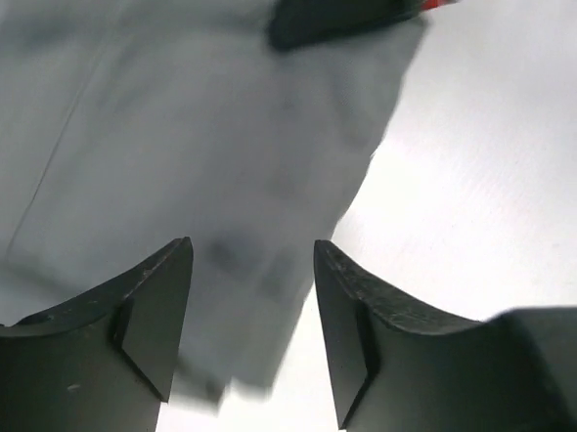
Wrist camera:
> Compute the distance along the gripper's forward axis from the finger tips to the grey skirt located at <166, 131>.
9.1 cm
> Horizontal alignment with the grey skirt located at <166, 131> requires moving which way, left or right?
left
